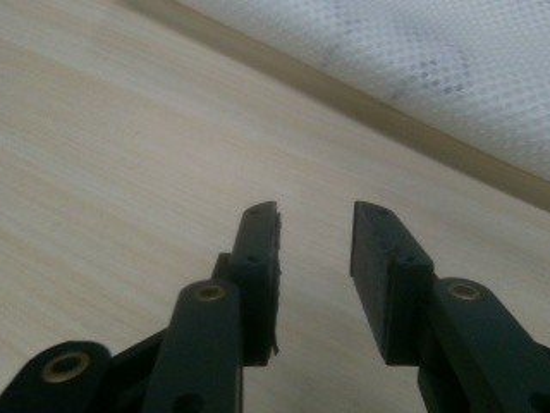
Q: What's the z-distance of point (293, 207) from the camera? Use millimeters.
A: 155 mm
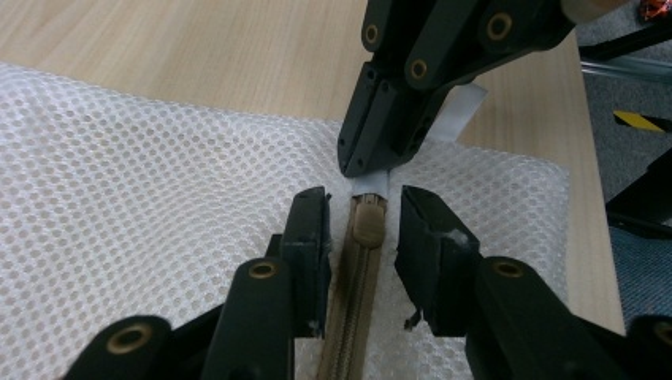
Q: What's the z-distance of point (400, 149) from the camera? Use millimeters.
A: 111 mm
